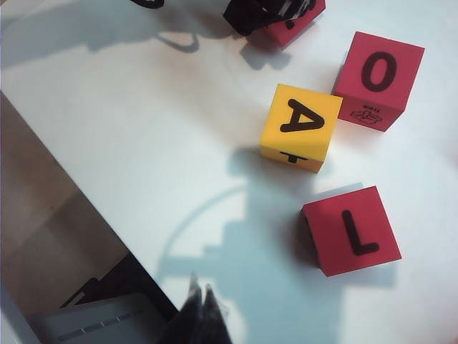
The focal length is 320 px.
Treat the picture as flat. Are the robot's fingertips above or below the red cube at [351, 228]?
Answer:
below
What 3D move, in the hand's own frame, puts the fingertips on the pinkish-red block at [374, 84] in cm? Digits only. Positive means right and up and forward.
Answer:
+10.8, +1.2, +17.4
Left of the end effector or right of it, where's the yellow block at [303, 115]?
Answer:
right
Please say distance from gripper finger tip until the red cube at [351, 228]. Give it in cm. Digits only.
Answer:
15.5
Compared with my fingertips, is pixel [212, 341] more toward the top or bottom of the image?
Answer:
bottom
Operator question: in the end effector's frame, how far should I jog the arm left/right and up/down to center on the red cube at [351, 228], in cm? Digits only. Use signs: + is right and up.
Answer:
+8.7, -6.8
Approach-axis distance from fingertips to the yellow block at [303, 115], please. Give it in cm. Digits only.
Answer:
16.6
